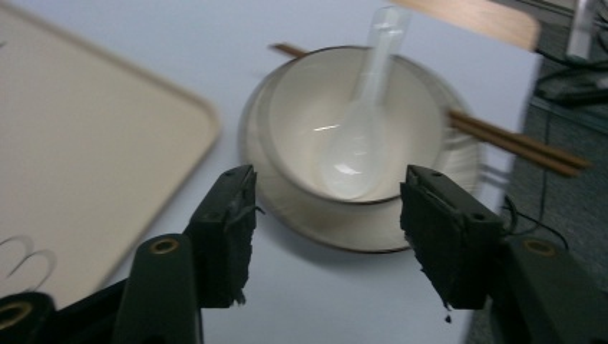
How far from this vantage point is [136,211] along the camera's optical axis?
0.791ft

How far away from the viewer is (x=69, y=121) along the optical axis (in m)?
0.274

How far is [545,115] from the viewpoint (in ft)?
3.656

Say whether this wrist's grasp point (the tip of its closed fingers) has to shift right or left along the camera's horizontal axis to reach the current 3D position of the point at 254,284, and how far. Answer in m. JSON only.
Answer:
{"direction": "left", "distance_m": 0.043}

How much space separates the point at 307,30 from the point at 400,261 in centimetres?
25.6

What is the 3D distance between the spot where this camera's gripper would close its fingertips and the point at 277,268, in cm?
13.4

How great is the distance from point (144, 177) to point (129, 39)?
16.3cm

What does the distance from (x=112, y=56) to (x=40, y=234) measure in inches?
6.92

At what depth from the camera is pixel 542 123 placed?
109.6 centimetres

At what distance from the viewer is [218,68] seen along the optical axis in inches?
12.21

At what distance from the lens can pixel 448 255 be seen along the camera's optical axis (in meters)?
0.074

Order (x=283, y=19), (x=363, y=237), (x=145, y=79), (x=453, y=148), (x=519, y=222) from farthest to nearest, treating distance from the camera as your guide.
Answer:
(x=519, y=222)
(x=283, y=19)
(x=145, y=79)
(x=453, y=148)
(x=363, y=237)

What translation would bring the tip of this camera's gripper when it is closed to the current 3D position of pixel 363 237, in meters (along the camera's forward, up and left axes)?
(0.105, -0.037, -0.033)

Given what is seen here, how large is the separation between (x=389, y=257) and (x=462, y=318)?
0.067 metres

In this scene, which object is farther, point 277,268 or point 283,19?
point 283,19

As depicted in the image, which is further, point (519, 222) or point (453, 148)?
point (519, 222)

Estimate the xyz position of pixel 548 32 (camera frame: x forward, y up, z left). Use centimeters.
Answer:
(125.7, 57.3, -100.1)

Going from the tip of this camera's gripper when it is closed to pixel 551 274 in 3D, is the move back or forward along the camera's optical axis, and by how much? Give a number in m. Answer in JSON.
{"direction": "back", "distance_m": 0.054}

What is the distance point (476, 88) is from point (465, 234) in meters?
0.292

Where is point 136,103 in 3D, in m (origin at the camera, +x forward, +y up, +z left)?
(0.286, 0.064, 0.153)

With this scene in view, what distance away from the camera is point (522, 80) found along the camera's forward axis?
31.5 cm

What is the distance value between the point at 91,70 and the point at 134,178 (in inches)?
5.20

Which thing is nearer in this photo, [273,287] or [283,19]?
[273,287]

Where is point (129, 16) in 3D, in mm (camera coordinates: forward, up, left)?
(334, 169, 187)

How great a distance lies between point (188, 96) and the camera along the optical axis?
0.287 m

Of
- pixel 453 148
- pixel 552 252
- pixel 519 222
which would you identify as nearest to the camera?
pixel 552 252

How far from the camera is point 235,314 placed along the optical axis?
0.699 ft
